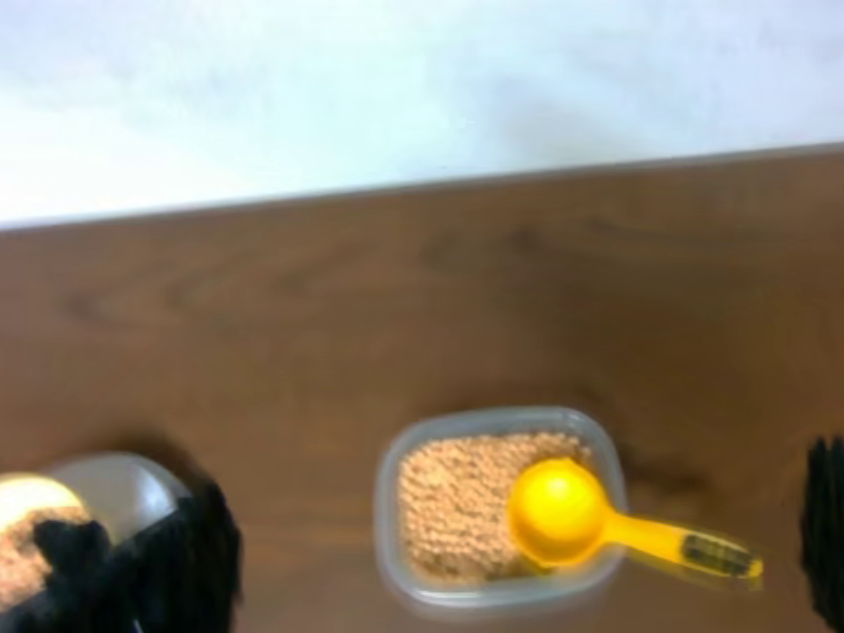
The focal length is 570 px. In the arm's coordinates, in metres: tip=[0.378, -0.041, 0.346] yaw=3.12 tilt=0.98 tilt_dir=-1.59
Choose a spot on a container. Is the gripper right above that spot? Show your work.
Container: at (509, 596)
Going straight down, the gripper lands at: (499, 626)
Error right in the picture ≈ 0.006 m
Error up in the picture ≈ 0.013 m
Picture right, in the arm's axes = (cos(yaw), sin(yaw)) = (cos(3.12), sin(3.12)) = (-1.000, 0.022)
Picture up, in the arm's axes = (-sin(yaw), cos(yaw)) = (-0.022, -1.000)
Move = error right · picture right + error up · picture up = 0.006 · (-1.000, 0.022) + 0.013 · (-0.022, -1.000) = (-0.006, -0.013) m
Goal = tip + move = (0.378, -0.041) + (-0.006, -0.013) = (0.372, -0.054) m
Distance to move = √((-0.006)² + (-0.013)²) = 0.014 m
Lined up (within 0.02 m)? 0.014 < 0.02, so yes
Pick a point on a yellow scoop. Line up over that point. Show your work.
Yellow scoop: at (563, 519)
Going straight down, the gripper lands at: (499, 626)
Error right in the picture ≈ 0.042 m
Error up in the picture ≈ 0.061 m
Picture right, in the arm's axes = (cos(yaw), sin(yaw)) = (cos(3.12), sin(3.12)) = (-1.000, 0.022)
Picture up, in the arm's axes = (-sin(yaw), cos(yaw)) = (-0.022, -1.000)
Move = error right · picture right + error up · picture up = 0.042 · (-1.000, 0.022) + 0.061 · (-0.022, -1.000) = (-0.043, -0.060) m
Goal = tip + move = (0.378, -0.041) + (-0.043, -0.060) = (0.335, -0.101) m
Distance to move = √((-0.043)² + (-0.060)²) = 0.074 m
Lined up already (within 0.02 m)? 0.074 ≥ 0.02, so no
